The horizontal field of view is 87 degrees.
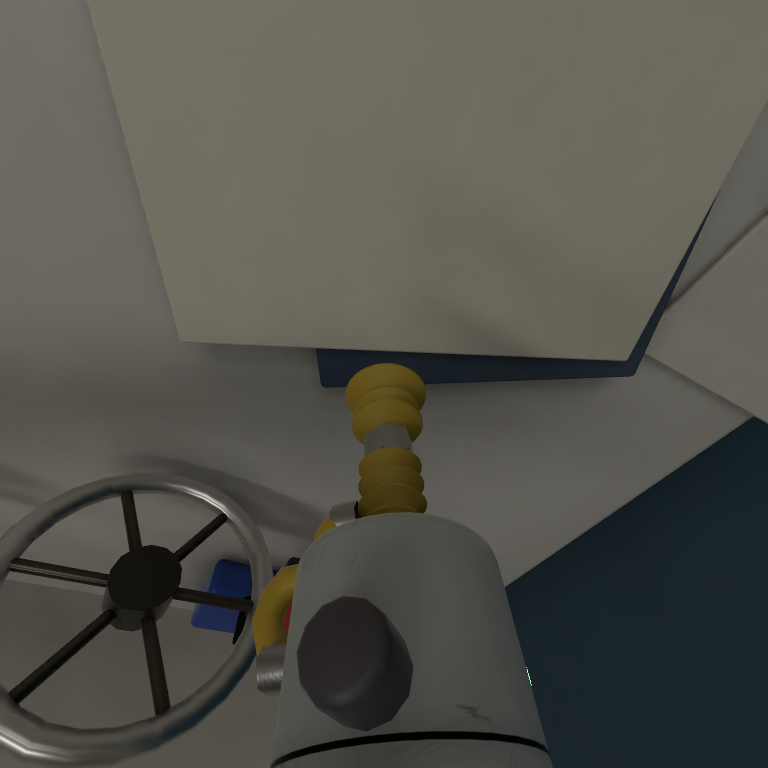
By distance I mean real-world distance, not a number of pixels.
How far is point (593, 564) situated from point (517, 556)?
0.378 ft

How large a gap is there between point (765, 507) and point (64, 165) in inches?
27.48

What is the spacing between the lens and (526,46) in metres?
0.201

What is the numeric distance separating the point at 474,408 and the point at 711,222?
0.759 ft

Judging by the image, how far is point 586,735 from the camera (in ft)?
1.688

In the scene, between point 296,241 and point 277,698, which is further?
point 277,698

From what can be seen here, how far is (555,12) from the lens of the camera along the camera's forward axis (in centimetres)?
19.3

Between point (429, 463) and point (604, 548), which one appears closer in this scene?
point (429, 463)

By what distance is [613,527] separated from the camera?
0.582 metres

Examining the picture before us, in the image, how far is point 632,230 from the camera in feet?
0.852

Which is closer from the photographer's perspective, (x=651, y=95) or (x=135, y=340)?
(x=651, y=95)

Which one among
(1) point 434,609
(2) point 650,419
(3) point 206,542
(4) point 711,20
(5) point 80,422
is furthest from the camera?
(3) point 206,542

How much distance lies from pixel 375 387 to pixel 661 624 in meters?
0.577

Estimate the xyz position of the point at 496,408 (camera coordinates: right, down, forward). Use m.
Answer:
(0.112, 0.024, 0.400)

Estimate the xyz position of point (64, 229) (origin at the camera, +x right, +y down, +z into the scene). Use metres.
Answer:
(-0.222, -0.107, 0.280)

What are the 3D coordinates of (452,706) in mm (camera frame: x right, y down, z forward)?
(8, 39, 49)

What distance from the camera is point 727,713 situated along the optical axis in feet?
1.331

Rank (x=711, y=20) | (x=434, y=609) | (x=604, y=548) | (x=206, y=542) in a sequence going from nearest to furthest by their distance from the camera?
(x=434, y=609) < (x=711, y=20) < (x=206, y=542) < (x=604, y=548)

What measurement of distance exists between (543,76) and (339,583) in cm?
25.6

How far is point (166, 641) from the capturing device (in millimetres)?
1950

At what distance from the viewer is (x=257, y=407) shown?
387 mm

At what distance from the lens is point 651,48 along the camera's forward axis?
203mm

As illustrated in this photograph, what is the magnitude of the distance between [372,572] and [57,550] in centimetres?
65.3
